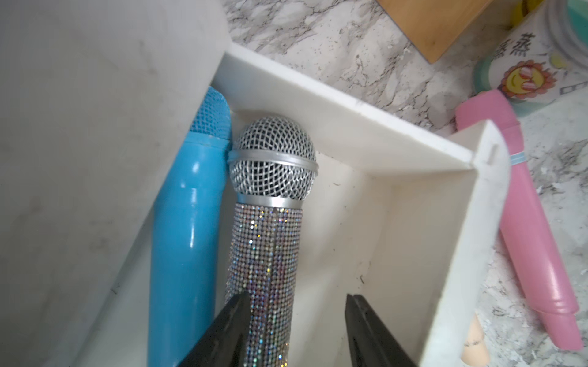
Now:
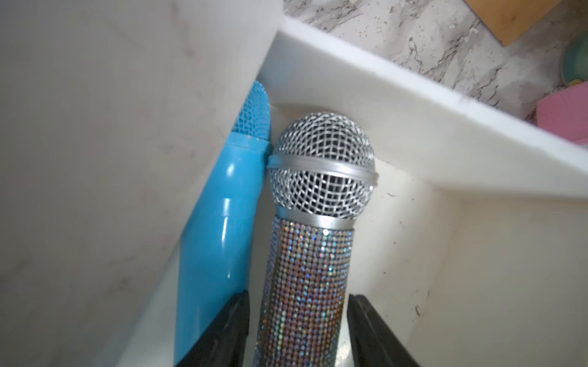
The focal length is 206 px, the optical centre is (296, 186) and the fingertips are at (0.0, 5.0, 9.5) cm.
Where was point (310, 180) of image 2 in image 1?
[264, 168]
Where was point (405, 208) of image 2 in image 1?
[348, 194]
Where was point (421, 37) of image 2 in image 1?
[365, 54]
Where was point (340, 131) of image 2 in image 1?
[286, 131]
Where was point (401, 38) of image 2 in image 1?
[349, 55]
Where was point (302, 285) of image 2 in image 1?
[260, 255]
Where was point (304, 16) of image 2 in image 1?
[265, 34]
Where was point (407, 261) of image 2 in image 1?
[354, 238]
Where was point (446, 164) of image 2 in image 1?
[373, 155]
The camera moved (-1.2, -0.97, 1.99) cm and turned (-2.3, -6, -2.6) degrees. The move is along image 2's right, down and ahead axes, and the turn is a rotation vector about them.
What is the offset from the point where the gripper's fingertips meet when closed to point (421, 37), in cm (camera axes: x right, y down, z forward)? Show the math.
Same point in image 1: (365, 54)
Lens distortion: small
Corrected for the turn = (365, 54) rotated by (2.3, 6, 2.6) degrees = (399, 40)
Parallax in x = 399 − 421 = -22 px
Pixels from centre = 399 − 296 = 103 px
Depth = (focal length × move right − pixels from centre × move ahead) / parallax = (206 × (-1.2) − 103 × 1.99) / (-22) = (-247.2 − 204.97) / (-22) = -452.17 / (-22) = 20.6 cm
Right of the camera ≈ 12.5 cm
Down from the camera ≈ -14.1 cm
Offset = (right, down, depth) − fingertips = (12.5, -14.1, 20.6) − (0.0, 5.0, 9.5) = (12.5, -19.1, 11.1) cm
If I closed now, would that point be between the fingertips? no
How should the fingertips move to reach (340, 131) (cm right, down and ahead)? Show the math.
Same point in image 1: (286, 131)
Lens distortion: small
Corrected for the turn = (286, 131) rotated by (2.3, 6, 2.6) degrees = (310, 122)
Parallax in x = 310 − 340 = -30 px
Pixels from centre = 310 − 296 = 14 px
Depth = (focal length × move right − pixels from centre × move ahead) / parallax = (206 × (-1.2) − 14 × 1.99) / (-30) = (-247.2 − 27.86) / (-30) = -275.06 / (-30) = 9.2 cm
Right of the camera ≈ 2.0 cm
Down from the camera ≈ -2.3 cm
Offset = (right, down, depth) − fingertips = (2.0, -2.3, 9.2) − (0.0, 5.0, 9.5) = (2.0, -7.3, -0.3) cm
If I closed now, would that point be between the fingertips? no
